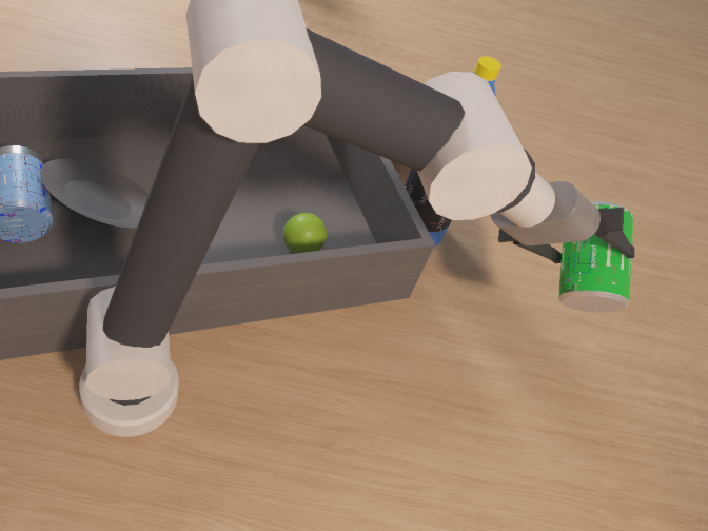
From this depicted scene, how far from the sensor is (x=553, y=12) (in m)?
1.70

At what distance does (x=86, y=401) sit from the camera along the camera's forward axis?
2.485ft

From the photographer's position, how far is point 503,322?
1020mm

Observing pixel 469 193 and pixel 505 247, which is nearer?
pixel 469 193

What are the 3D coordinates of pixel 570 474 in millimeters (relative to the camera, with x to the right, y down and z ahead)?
(274, 265, 884)

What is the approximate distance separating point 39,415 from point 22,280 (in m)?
0.20

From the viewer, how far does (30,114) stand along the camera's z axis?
99.7 cm

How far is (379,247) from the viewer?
0.89m

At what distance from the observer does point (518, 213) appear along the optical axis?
0.64m

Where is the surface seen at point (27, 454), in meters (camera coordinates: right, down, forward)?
(-0.359, 0.208, 0.739)

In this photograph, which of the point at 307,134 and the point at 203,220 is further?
the point at 307,134

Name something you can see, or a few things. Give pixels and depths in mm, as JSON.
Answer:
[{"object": "can", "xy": [596, 272], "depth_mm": 750}, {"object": "plate", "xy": [95, 191], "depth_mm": 966}, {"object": "jar", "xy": [16, 195], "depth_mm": 855}]

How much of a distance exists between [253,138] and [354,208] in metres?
0.62

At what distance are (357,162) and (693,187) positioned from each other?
0.70 metres

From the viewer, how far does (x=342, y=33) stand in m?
1.43

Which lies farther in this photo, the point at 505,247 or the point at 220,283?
the point at 505,247

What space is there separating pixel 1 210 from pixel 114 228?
0.16 meters

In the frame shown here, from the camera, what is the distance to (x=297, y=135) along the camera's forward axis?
3.880 feet
